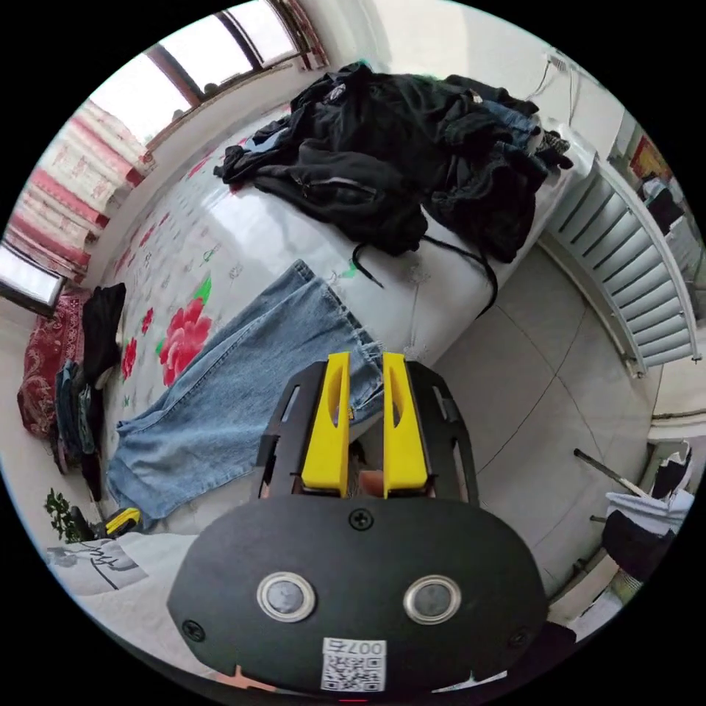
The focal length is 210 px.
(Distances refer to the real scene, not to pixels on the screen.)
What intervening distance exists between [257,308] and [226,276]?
0.146 m

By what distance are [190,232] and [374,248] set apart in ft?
2.220

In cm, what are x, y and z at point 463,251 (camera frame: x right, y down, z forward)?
(17.2, -17.1, 27.3)

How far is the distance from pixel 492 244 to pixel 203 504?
2.378 ft

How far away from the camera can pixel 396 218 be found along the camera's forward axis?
20.9cm

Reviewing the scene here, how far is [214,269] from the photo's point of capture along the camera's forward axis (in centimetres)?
40.0

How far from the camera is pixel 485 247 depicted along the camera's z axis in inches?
10.24

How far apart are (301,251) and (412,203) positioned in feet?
0.715

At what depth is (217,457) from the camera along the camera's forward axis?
298mm

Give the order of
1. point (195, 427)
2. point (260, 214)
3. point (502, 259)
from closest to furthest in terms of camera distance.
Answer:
point (502, 259)
point (195, 427)
point (260, 214)

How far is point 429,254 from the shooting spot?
291 mm

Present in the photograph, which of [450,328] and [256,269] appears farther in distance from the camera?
[256,269]

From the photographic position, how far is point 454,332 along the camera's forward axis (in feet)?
0.945

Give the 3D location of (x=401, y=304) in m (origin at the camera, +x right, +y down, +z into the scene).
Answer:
(0.067, -0.080, 0.286)

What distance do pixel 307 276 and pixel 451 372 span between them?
37.74 inches

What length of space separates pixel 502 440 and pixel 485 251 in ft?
3.591

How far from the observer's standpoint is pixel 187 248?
470 millimetres

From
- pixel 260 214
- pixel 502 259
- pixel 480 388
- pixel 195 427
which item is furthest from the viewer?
pixel 480 388

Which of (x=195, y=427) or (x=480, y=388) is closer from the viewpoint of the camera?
(x=195, y=427)

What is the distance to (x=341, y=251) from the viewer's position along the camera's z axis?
1.074 feet

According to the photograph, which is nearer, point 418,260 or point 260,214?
point 418,260

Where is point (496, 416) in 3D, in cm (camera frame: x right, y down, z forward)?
(78.3, 30.9, 95.3)

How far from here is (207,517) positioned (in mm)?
293
